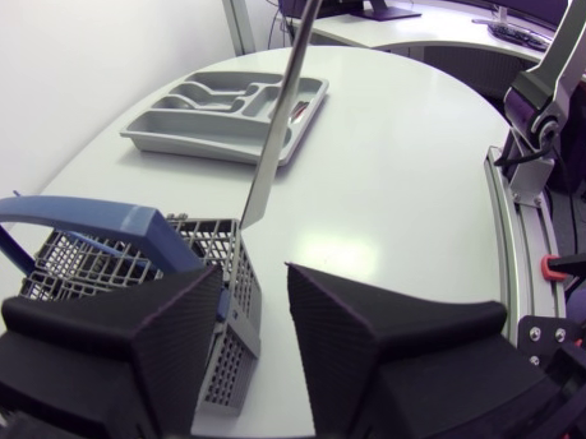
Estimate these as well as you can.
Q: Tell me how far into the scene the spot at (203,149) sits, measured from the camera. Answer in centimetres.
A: 45.1 cm.
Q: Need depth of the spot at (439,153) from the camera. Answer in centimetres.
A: 42.3 cm.
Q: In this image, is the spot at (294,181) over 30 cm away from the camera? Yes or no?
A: Yes.
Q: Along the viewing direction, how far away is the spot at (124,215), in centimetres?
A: 11.0 cm.
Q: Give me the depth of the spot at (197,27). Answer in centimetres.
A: 89.2 cm.
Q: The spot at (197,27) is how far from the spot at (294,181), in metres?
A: 0.906 m.
